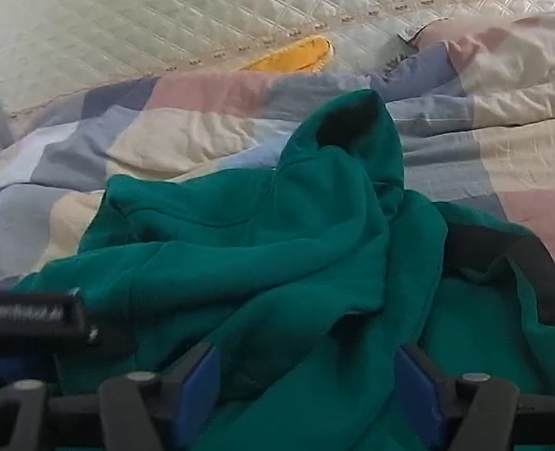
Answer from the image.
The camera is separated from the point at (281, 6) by 1.01m.
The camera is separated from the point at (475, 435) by 0.07m.
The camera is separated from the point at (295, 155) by 0.42m.
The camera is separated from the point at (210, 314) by 0.29m.
